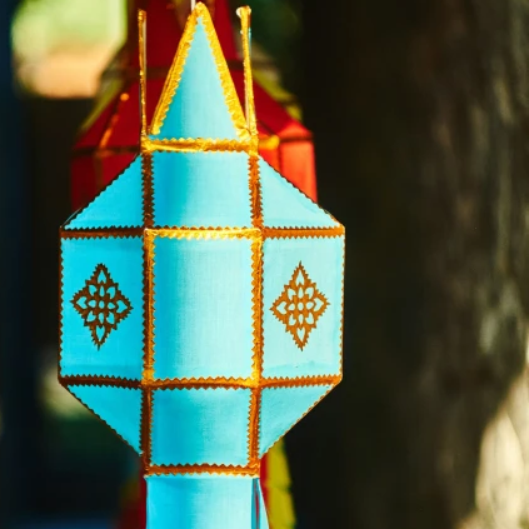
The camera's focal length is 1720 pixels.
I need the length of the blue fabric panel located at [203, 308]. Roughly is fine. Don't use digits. three inches
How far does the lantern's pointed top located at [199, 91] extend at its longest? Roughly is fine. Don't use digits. three inches
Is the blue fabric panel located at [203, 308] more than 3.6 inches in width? no
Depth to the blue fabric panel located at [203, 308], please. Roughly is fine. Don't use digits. forty-two inches
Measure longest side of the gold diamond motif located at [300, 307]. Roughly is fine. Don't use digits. two inches
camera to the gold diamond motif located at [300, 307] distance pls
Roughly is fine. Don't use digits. forty-four inches
